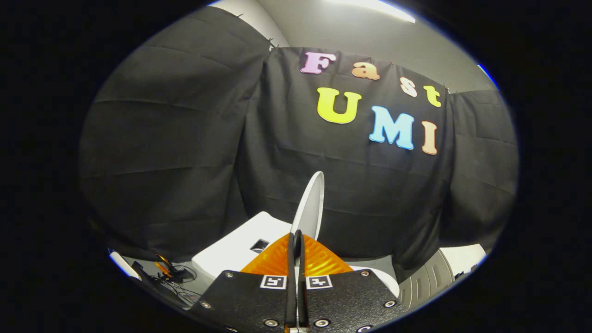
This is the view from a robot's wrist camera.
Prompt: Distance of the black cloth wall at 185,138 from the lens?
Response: 62.7 centimetres

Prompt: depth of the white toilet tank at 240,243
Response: 34.5 centimetres

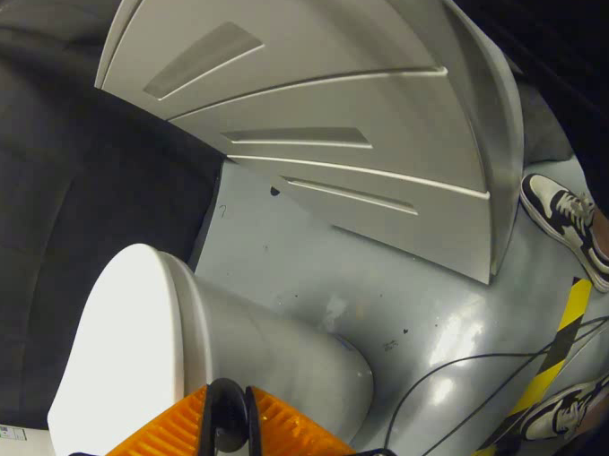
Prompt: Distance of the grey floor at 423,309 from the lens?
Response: 41.9 centimetres

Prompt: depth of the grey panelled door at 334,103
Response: 17.9 centimetres

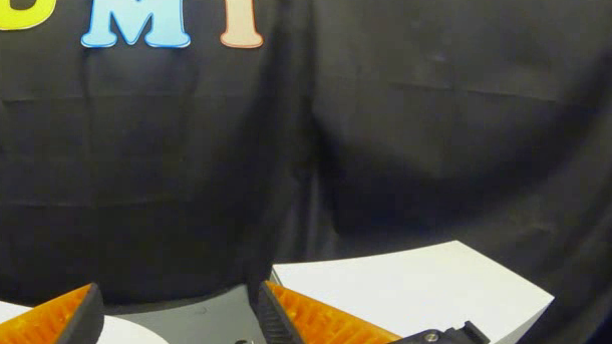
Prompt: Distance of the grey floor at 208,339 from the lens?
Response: 105.0 centimetres

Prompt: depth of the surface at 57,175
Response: 83.0 centimetres

